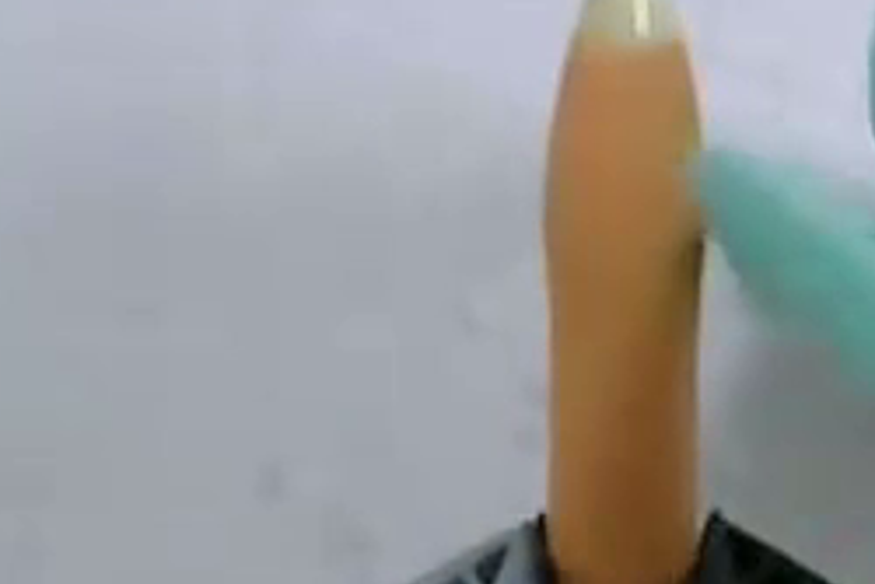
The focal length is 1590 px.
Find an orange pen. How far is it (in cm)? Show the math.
Pixel: (621, 257)
Opposite edges: (547, 541), (698, 539)
Apparent size = sqrt((698 - 547)^2 + (541 - 539)^2) = 151 px
Real size ≈ 1.2 cm
Depth = focal length * real size / apparent size = 1590 * 1.2 / 151 = 12.6 cm
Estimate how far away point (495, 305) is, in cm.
25.7
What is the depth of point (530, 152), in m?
0.254
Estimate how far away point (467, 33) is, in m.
0.253
